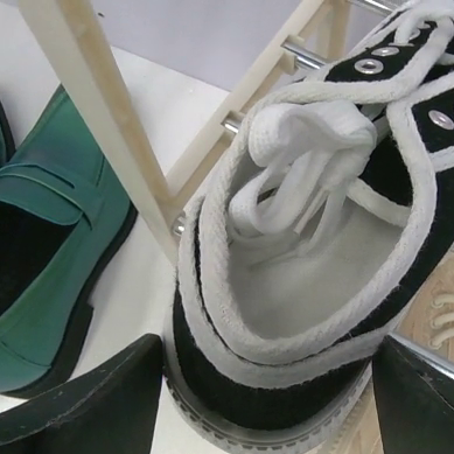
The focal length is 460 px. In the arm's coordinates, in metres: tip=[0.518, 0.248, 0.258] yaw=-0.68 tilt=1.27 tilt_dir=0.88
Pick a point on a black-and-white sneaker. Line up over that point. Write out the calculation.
Black-and-white sneaker: at (375, 176)
Where the gripper would land: (268, 345)
Gap right in the image ~ 0.029 m
Gap up in the image ~ 0.037 m
Image right, in the arm's axes = (cos(yaw), sin(yaw)) = (cos(-0.68), sin(-0.68)) = (0.778, -0.629)
Image up, in the arm's axes = (-sin(yaw), cos(yaw)) = (0.629, 0.778)
Move = gap right * image right + gap up * image up = 0.029 * (0.778, -0.629) + 0.037 * (0.629, 0.778) = (0.046, 0.011) m
Target = tip + move = (0.518, 0.248) + (0.046, 0.011) = (0.564, 0.259) m
Length of the move = sqrt(0.046**2 + 0.011**2) = 0.047 m
Already lined up (within 0.02 m)? 0.047 >= 0.02, so no
